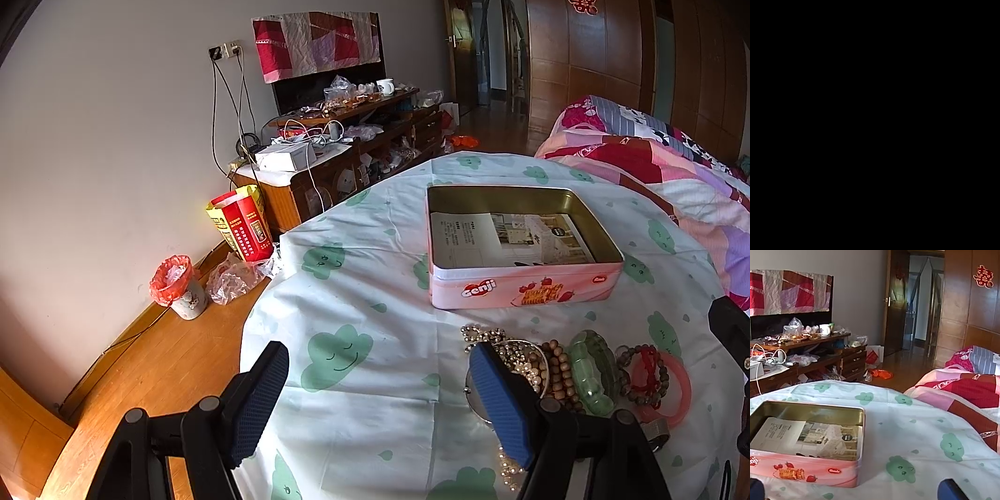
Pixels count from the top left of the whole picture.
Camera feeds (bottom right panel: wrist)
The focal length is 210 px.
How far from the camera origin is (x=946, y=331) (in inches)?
118.20

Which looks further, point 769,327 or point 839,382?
point 769,327

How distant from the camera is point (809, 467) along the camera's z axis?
237mm

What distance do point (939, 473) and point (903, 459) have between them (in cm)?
6.5

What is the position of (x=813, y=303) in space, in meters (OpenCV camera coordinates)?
(-0.540, -0.683, 1.797)

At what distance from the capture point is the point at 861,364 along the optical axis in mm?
2255

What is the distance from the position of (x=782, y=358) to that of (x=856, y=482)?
4.106 ft

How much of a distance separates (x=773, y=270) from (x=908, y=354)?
314.7cm

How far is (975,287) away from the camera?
8.401ft

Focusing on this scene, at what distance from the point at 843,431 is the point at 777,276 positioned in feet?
4.939

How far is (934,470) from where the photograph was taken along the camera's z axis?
29.2 cm

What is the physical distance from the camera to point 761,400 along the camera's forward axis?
442mm

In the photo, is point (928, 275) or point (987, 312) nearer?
point (987, 312)

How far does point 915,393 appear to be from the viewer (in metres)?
0.757

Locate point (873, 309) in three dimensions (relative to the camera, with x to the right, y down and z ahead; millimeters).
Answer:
(-3, -998, 3030)

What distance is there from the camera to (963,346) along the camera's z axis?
2886 mm

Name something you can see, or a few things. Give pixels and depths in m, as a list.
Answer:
- open pink tin (801, 471): 0.240 m

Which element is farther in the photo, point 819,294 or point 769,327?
point 819,294
